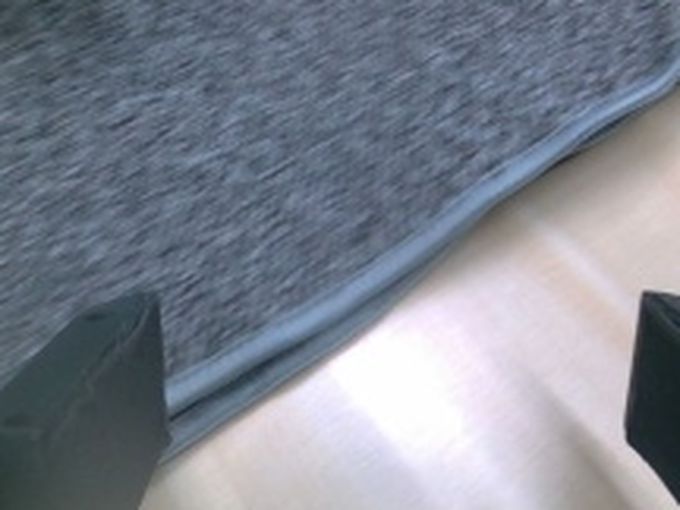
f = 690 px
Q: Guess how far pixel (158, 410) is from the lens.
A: 9 cm.
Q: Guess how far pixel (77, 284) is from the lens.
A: 14 cm.
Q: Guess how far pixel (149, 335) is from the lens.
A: 9 cm.
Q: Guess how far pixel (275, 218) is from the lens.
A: 15 cm.
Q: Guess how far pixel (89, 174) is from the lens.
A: 16 cm.
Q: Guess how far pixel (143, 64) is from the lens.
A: 17 cm.
